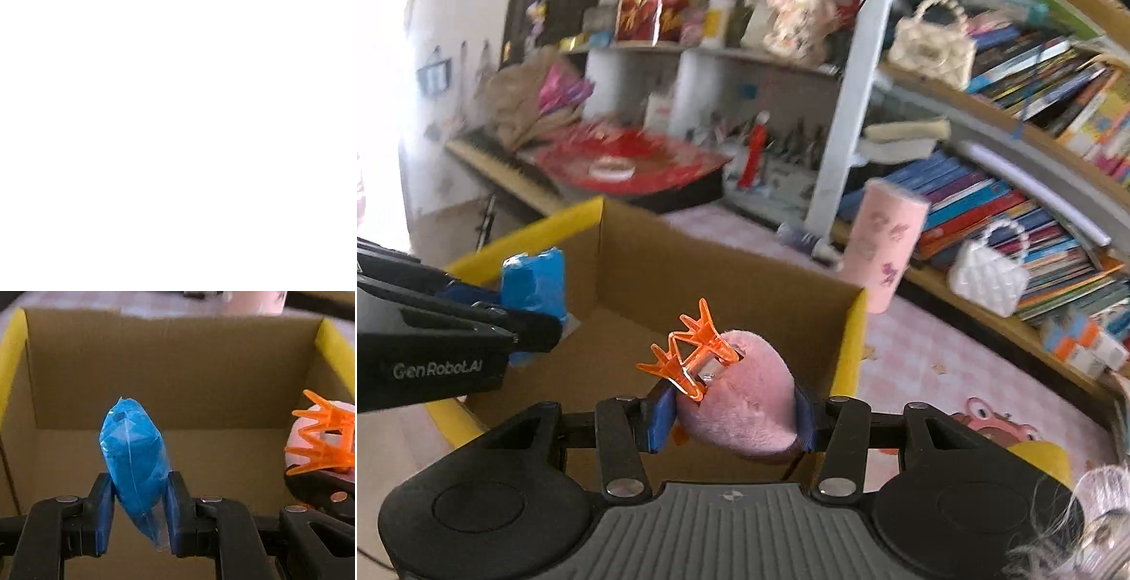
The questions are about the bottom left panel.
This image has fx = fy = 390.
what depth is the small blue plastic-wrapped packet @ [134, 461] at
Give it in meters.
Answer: 0.135 meters
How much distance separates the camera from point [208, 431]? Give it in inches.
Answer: 13.2 inches
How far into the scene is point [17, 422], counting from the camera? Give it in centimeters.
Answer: 24.3 centimeters
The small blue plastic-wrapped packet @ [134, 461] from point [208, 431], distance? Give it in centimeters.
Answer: 20.5 centimeters
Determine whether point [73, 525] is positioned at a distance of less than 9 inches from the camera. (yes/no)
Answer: yes
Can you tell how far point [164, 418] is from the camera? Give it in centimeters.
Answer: 32.7 centimeters
